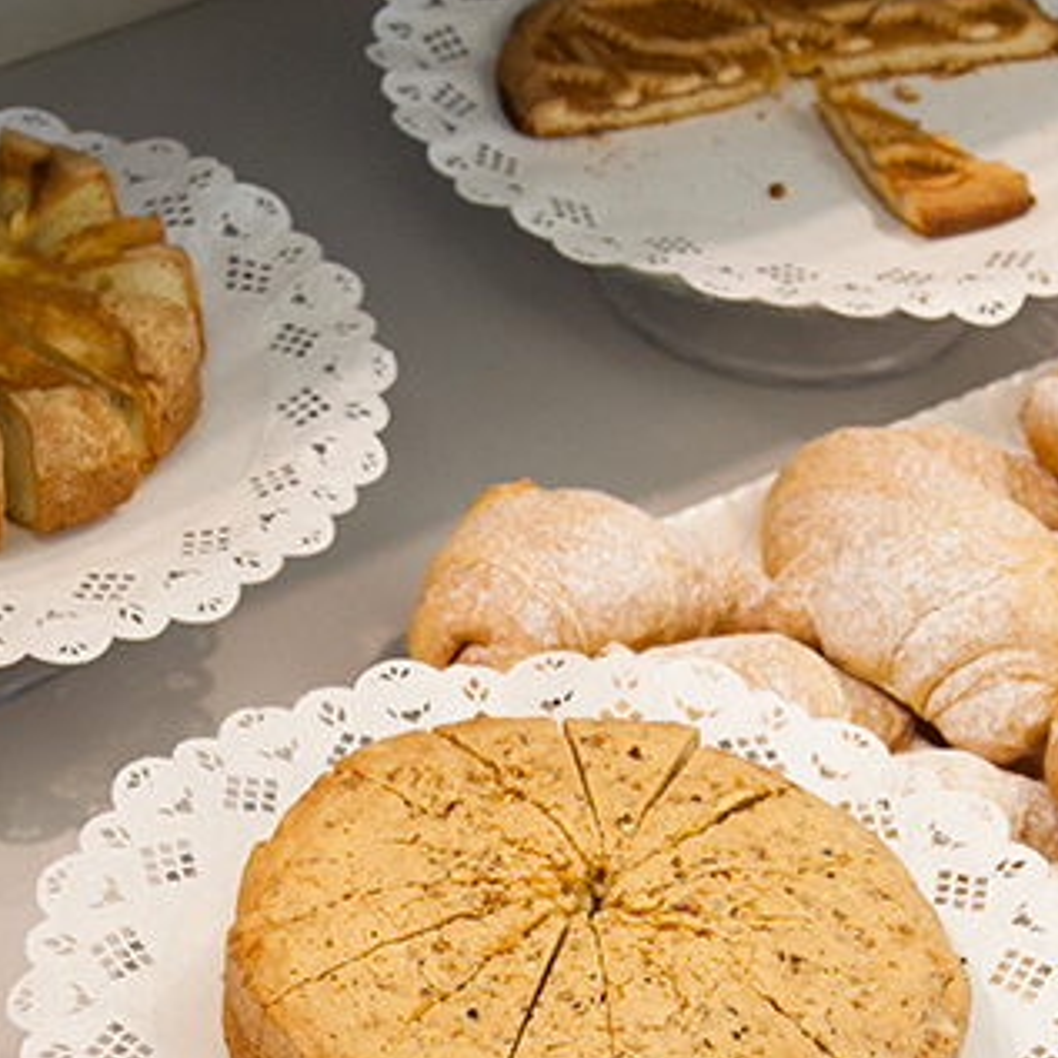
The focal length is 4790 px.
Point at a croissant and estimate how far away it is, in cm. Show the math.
Pixel: (569, 579)
Edges: (422, 589), (759, 575)
Span in pixels = √((759 − 422)² + (589 − 575)²) = 337 px
Actual span ≈ 11.7 cm
Depth = focal length × actual span / span in pixels = 4790 × 11.7 / 337 = 166.3 cm
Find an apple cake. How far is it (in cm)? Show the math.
Pixel: (585, 992)
Edges: (231, 946), (959, 1046)
Span in pixels = √((959 − 231)² + (1046 − 946)²) = 735 px
Actual span ≈ 22.3 cm
Depth = focal length × actual span / span in pixels = 4790 × 22.3 / 735 = 145.3 cm
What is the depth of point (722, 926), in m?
1.473
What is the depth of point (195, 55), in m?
1.999
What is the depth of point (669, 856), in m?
1.496
